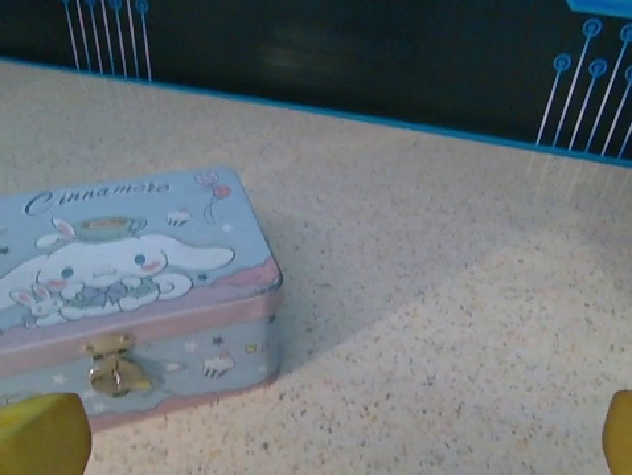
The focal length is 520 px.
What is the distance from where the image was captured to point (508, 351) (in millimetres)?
328

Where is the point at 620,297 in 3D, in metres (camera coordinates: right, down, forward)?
(0.225, 0.044, 0.372)

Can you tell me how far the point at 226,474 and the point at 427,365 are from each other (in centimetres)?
13.2

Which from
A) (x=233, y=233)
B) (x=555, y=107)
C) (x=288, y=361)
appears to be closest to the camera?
(x=233, y=233)

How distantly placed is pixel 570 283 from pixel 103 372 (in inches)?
12.71

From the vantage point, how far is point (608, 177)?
51.6cm

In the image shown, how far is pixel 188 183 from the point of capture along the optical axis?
0.33 metres

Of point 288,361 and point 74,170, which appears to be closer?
point 288,361

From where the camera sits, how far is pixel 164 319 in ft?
0.80

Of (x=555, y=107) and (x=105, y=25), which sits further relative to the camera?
(x=105, y=25)

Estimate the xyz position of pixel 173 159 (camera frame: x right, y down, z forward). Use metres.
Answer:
(-0.137, -0.076, 0.507)

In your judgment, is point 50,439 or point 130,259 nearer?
point 50,439

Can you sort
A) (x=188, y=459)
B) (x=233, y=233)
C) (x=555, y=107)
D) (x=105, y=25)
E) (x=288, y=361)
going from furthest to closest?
1. (x=105, y=25)
2. (x=555, y=107)
3. (x=288, y=361)
4. (x=233, y=233)
5. (x=188, y=459)

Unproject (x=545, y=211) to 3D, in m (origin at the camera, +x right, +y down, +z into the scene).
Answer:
(0.209, -0.024, 0.460)

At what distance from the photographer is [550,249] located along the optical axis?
0.41m

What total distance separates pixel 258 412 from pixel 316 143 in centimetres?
32.6

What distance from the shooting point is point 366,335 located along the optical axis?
33.4 centimetres

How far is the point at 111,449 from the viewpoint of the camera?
268mm

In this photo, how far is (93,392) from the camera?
0.841 ft

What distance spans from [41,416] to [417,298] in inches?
11.90

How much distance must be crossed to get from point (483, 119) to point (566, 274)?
0.879ft

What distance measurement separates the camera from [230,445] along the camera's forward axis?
0.27 metres

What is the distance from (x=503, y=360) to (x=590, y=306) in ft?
0.31
